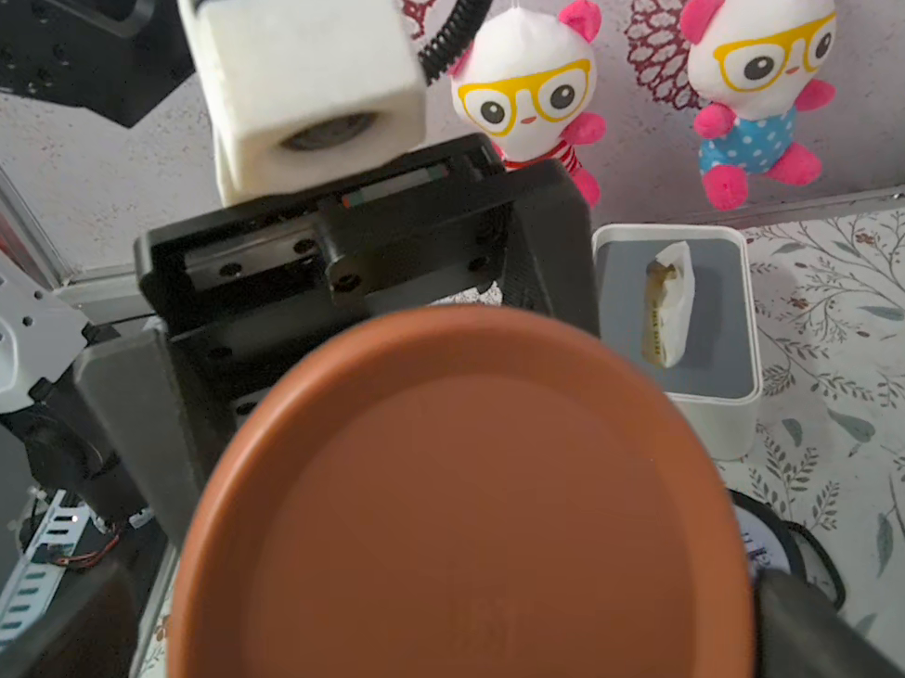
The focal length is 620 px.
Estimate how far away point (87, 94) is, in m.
0.213
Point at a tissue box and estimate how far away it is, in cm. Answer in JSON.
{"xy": [710, 383], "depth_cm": 42.7}
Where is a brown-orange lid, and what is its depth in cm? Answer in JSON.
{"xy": [462, 633], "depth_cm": 8.4}
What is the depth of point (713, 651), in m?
0.084
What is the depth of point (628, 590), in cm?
8.5
